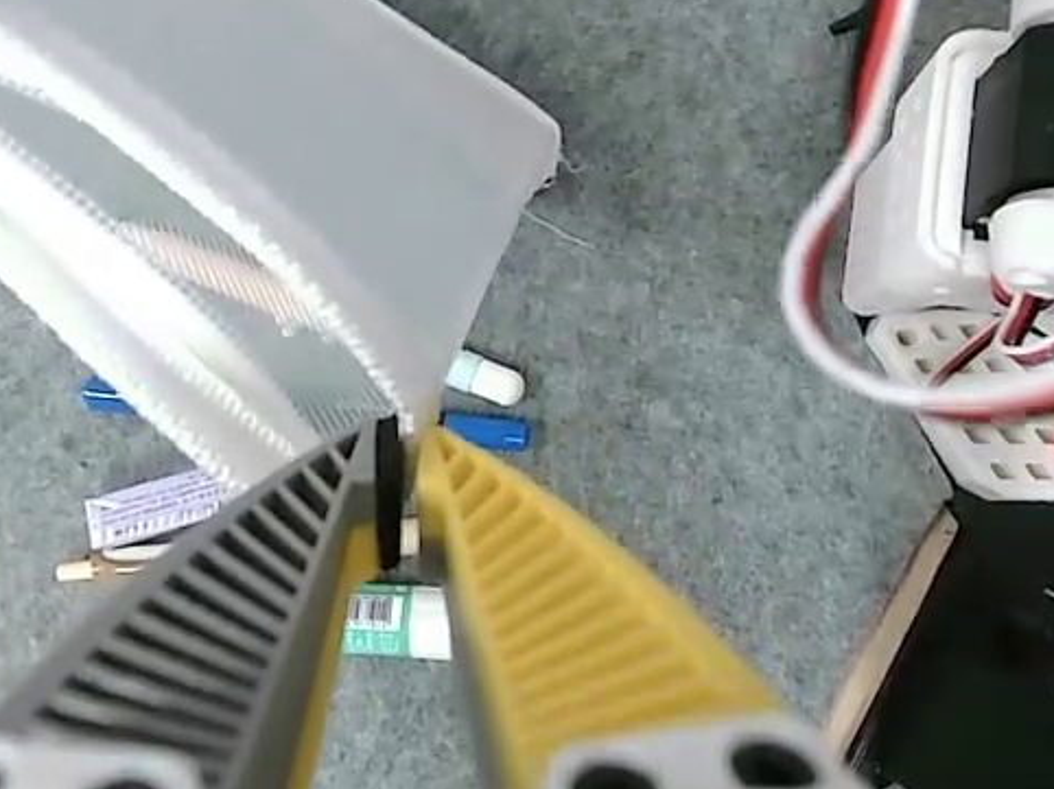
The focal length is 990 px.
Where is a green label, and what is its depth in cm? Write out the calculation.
Position in the image: (388, 619)
Endpoints: (397, 656), (402, 582)
Span in the image = √((402 - 397)² + (656 - 582)²) = 74 px
Physical span ≈ 2.0 cm
Distance from the camera = focal length × physical span / span in the image = 990 × 2.0 / 74 = 26.8 cm
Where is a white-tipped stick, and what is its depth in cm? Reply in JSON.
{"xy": [484, 374], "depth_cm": 29.6}
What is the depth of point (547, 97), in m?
0.313
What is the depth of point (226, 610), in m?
0.094
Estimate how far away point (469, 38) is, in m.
0.319
